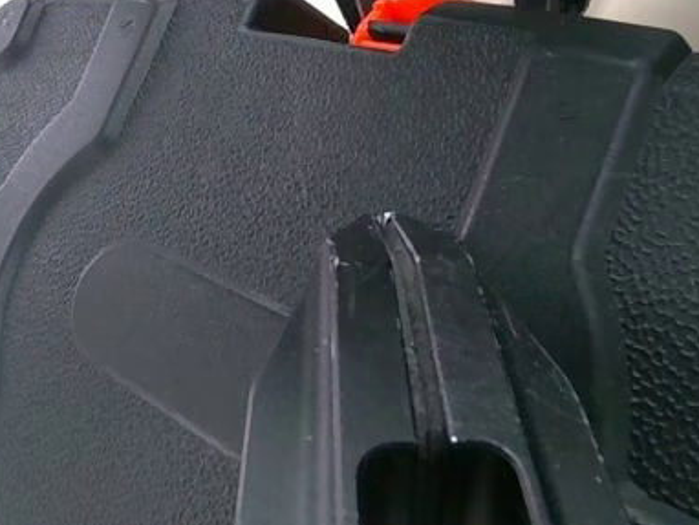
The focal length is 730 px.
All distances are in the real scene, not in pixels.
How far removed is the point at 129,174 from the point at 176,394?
44 mm

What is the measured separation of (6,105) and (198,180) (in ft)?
0.230

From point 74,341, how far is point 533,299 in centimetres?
8.2

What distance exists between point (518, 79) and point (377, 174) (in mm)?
24

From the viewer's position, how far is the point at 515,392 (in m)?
0.066

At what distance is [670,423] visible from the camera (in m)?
0.087

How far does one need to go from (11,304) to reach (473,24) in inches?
3.91

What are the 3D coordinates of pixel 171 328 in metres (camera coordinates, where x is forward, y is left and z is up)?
(0.116, 0.029, -0.010)

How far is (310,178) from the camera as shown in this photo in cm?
11.3

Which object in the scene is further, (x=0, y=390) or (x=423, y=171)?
(x=0, y=390)

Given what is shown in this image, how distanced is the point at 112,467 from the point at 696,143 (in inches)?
3.78

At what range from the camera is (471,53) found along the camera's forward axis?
0.106m

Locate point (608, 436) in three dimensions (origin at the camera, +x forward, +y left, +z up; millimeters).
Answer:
(87, -30, -20)

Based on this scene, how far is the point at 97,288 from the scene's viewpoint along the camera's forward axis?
12.8 centimetres

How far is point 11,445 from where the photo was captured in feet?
0.432

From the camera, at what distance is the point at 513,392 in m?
0.065

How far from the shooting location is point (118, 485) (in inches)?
4.47

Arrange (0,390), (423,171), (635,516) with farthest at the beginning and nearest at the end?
1. (0,390)
2. (423,171)
3. (635,516)

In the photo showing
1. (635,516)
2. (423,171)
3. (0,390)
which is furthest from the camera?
(0,390)

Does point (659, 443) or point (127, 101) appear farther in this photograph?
point (127, 101)

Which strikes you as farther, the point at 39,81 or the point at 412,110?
the point at 39,81

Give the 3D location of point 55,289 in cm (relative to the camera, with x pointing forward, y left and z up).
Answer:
(13.4, 5.5, -0.5)

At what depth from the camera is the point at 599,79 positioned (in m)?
0.094
